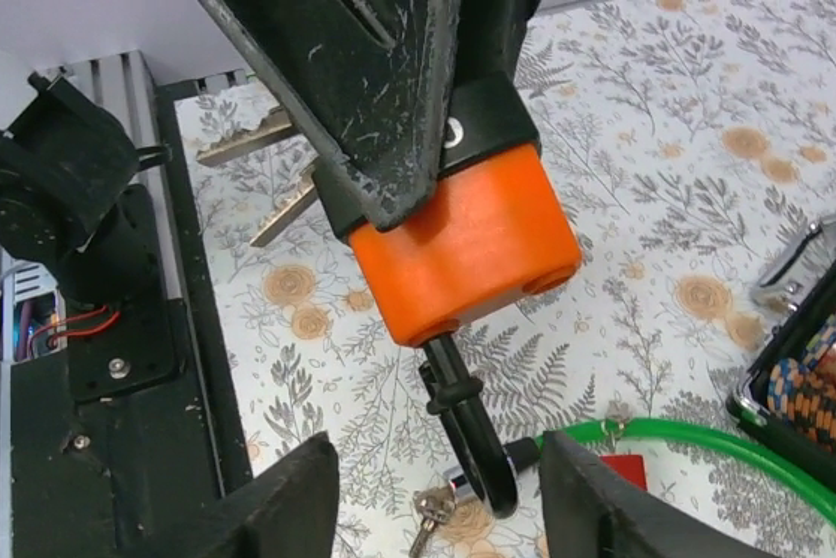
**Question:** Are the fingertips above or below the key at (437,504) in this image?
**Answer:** The fingertips appear above the key at (437,504) in the image.

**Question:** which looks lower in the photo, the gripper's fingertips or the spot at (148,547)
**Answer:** In the photo, the spot at (148,547) appears lower than the gripper's fingertips.

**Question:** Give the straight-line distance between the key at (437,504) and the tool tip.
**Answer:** Looks like 242 mm.

